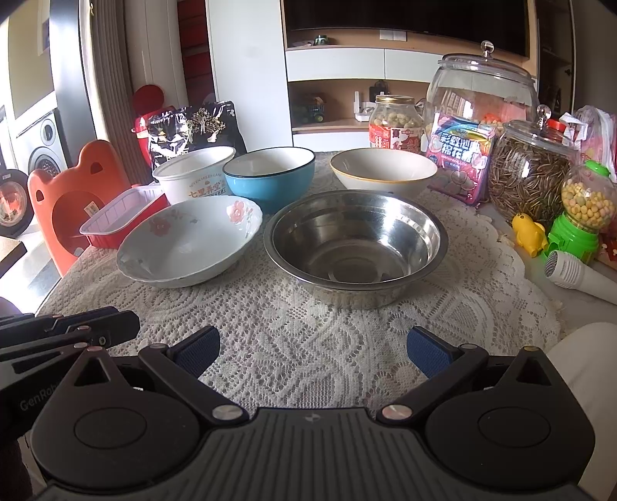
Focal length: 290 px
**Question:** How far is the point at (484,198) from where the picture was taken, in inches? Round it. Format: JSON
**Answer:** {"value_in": 16}

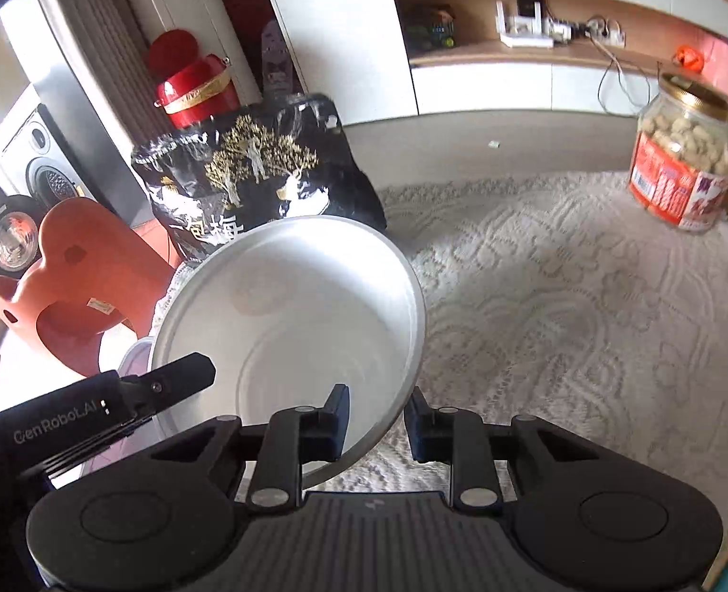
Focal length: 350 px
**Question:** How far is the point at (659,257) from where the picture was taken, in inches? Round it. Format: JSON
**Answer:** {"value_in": 10}

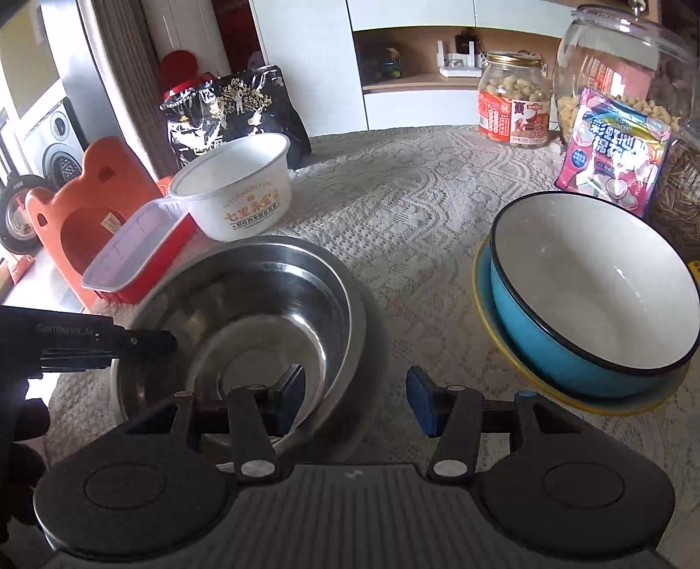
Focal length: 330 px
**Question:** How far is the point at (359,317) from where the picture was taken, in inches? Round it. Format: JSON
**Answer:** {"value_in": 6}

